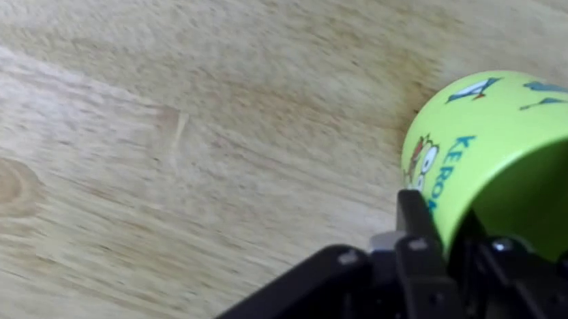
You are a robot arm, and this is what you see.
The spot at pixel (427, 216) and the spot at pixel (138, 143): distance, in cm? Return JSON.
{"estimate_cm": 15}
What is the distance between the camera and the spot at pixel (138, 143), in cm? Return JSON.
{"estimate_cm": 24}
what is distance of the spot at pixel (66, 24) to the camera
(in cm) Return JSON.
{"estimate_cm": 23}
